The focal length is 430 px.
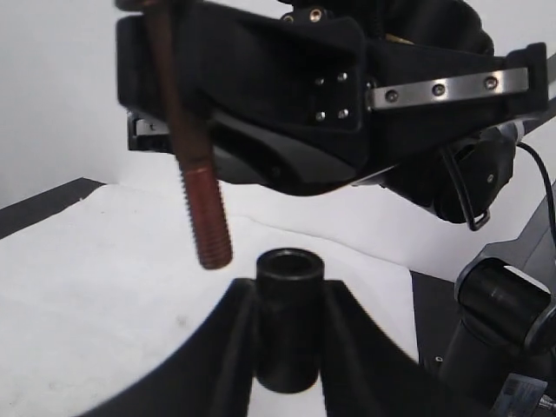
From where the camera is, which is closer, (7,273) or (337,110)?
(337,110)

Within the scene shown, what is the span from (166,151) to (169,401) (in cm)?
14.0

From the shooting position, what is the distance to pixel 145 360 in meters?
0.45

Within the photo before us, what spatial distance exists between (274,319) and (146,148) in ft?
0.38

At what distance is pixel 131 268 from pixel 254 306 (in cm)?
54.4

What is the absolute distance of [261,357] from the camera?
0.11 m

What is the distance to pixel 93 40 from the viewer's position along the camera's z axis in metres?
0.74

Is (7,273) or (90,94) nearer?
(7,273)

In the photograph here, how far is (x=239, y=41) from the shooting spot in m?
0.10

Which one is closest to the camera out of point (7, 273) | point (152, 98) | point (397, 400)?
point (397, 400)

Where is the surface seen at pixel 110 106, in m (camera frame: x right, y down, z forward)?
(-0.304, -0.152, 0.783)

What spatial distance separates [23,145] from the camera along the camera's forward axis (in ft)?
2.85

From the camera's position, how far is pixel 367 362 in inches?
3.01

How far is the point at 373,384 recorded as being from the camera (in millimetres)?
69

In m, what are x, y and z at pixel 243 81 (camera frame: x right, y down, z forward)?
(-0.008, -0.026, 0.102)

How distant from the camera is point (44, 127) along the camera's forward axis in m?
0.84

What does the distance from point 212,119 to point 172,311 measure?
1.571 ft
